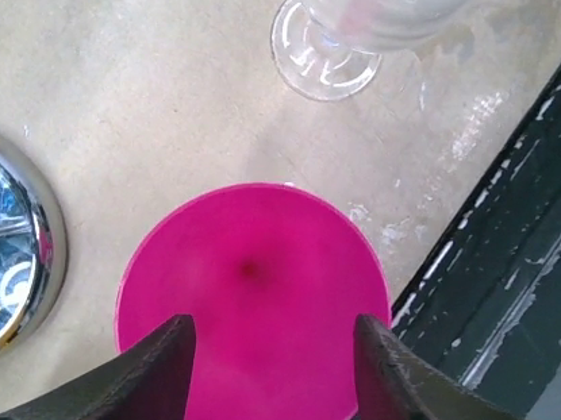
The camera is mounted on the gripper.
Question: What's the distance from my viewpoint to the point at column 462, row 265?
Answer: Approx. 32.4 centimeters

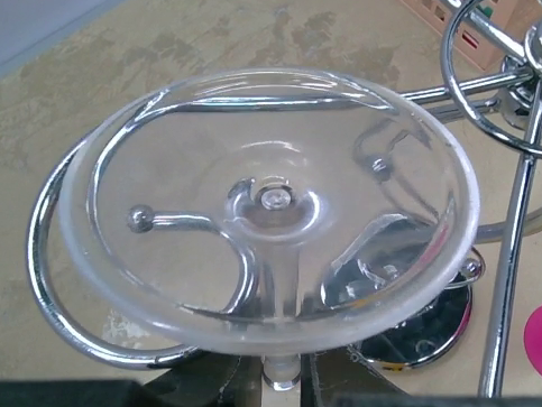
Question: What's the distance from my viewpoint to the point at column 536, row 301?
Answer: Approx. 37.3 centimeters

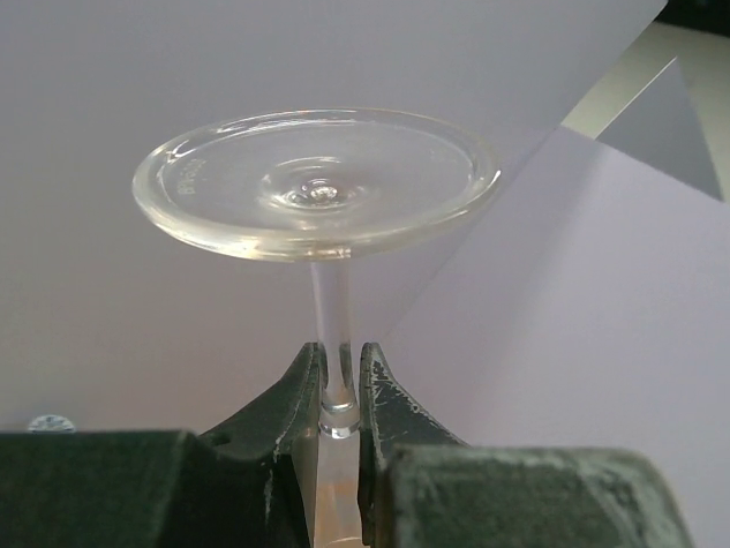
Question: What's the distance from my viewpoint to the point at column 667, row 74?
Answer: Approx. 95.7 centimeters

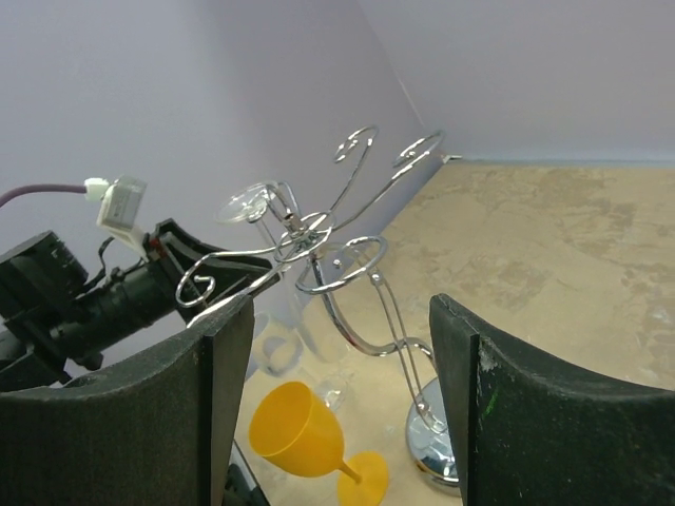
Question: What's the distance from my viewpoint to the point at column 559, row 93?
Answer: Approx. 65.0 centimeters

